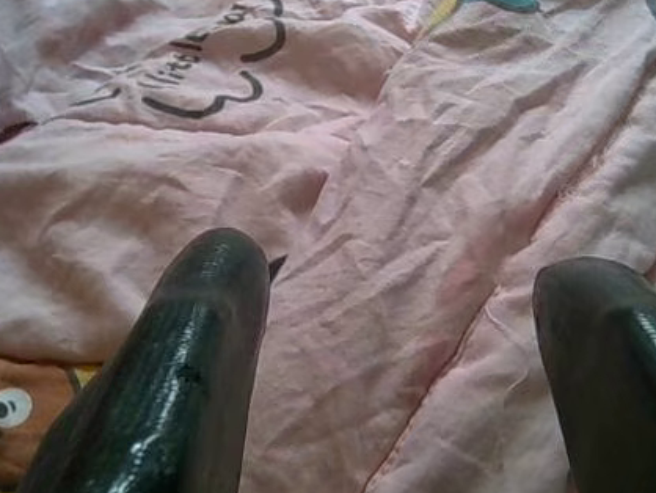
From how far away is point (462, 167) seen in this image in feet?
0.730

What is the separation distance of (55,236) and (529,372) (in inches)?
6.37

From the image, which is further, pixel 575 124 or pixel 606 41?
pixel 606 41

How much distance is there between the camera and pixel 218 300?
7.8 cm

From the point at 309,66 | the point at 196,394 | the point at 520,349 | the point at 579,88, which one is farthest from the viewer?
the point at 309,66

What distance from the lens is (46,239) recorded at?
0.722 feet

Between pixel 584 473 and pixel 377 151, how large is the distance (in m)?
0.166

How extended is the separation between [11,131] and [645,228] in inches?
11.72

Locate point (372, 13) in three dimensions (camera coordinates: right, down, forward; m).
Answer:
(0.023, -0.121, 0.325)

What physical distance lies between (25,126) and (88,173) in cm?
11.9

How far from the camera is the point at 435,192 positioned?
0.217 metres

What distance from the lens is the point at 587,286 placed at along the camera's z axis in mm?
84

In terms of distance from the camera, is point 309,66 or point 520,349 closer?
point 520,349

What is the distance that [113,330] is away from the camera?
7.99 inches

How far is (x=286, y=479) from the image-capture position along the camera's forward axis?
0.175 meters

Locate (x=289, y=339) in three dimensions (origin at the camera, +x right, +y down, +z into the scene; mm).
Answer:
(-12, 29, 195)

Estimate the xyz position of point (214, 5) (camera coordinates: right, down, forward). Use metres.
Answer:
(-0.073, -0.155, 0.406)

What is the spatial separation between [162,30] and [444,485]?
32.3cm

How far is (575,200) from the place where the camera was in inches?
8.24

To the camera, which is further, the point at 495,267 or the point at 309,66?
the point at 309,66

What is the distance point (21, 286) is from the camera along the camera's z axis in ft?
0.693

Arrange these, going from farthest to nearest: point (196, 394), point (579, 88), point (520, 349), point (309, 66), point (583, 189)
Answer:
1. point (309, 66)
2. point (579, 88)
3. point (583, 189)
4. point (520, 349)
5. point (196, 394)
